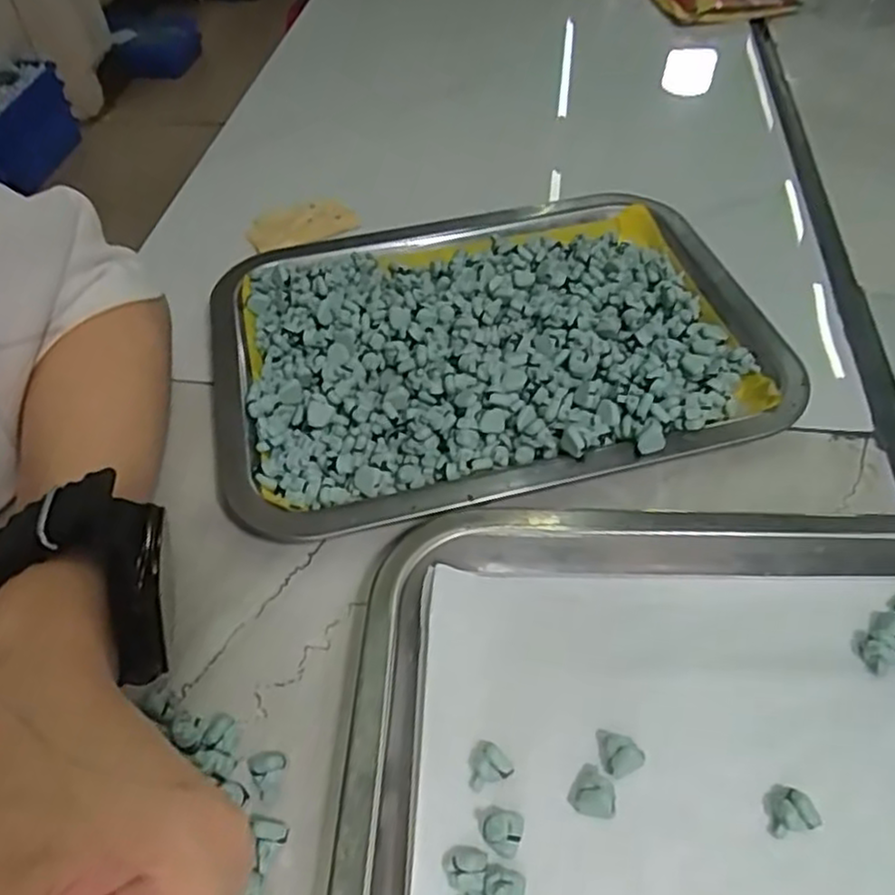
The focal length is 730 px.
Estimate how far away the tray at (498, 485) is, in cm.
36.5
